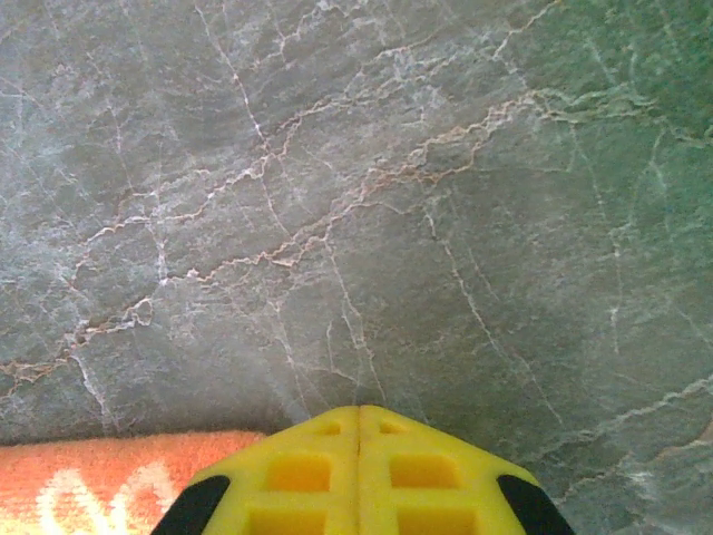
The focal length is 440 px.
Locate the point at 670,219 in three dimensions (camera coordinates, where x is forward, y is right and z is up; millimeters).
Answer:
(77, 55, 8)

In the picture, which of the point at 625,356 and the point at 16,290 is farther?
the point at 16,290

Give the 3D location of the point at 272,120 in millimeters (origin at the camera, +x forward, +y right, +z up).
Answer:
(88, -18, 29)

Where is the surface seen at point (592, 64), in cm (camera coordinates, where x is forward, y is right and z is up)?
(7.5, 4.0, 3.5)

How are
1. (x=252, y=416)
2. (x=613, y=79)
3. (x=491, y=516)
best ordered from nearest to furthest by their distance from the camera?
(x=491, y=516) < (x=613, y=79) < (x=252, y=416)

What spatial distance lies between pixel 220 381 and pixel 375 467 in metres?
0.048

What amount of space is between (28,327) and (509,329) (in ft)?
0.377

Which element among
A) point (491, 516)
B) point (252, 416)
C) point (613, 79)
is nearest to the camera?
point (491, 516)

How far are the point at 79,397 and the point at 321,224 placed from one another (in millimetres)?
77

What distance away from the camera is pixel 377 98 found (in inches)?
3.29

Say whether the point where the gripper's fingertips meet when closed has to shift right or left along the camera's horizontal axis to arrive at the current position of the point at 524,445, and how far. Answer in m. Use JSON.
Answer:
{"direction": "right", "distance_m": 0.033}

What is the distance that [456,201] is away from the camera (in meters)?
0.083

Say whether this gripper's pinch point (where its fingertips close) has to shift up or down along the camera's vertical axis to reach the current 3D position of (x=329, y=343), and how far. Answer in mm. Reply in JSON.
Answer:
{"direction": "up", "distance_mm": 18}

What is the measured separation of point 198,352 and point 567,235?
82mm

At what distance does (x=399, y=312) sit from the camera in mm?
89

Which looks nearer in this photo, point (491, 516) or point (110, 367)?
point (491, 516)

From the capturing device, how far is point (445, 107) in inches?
3.20

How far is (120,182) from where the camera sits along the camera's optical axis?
0.319 ft

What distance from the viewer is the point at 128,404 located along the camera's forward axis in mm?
106

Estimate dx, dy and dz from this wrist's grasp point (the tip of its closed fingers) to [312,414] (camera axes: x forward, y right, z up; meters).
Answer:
(0.003, -0.011, 0.002)

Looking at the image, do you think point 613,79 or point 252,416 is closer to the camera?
point 613,79

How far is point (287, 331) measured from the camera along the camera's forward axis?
0.094 m

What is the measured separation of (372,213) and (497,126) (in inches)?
1.12

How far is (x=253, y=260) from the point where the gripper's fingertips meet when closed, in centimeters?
4.3

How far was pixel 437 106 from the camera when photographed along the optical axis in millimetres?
82

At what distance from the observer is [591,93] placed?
76 mm
